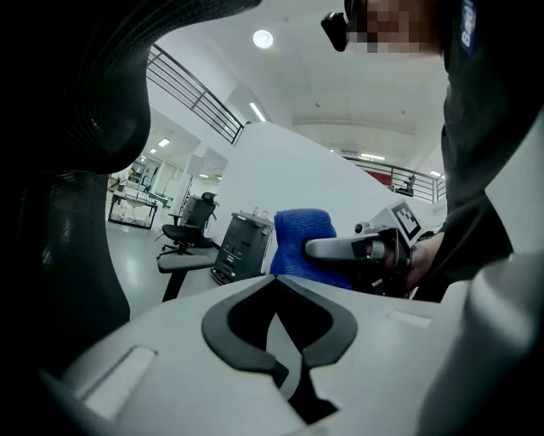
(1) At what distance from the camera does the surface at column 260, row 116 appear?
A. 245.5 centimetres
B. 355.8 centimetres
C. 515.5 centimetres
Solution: C
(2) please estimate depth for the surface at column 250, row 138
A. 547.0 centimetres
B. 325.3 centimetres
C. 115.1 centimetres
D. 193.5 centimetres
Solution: B
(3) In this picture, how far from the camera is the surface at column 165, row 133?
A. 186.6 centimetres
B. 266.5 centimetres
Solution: B
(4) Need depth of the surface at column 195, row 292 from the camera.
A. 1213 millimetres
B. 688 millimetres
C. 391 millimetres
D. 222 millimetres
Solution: A
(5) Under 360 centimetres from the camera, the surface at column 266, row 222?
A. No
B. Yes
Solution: B
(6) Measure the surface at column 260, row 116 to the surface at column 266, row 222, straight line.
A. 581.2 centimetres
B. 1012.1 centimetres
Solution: A
